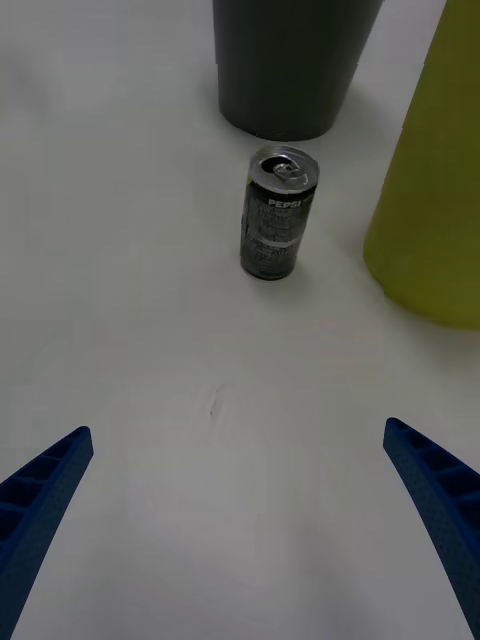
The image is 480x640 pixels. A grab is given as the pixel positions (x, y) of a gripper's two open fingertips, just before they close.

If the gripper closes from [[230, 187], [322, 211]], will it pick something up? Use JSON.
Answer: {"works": true}

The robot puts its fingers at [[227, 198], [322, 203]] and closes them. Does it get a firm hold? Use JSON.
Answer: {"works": true}

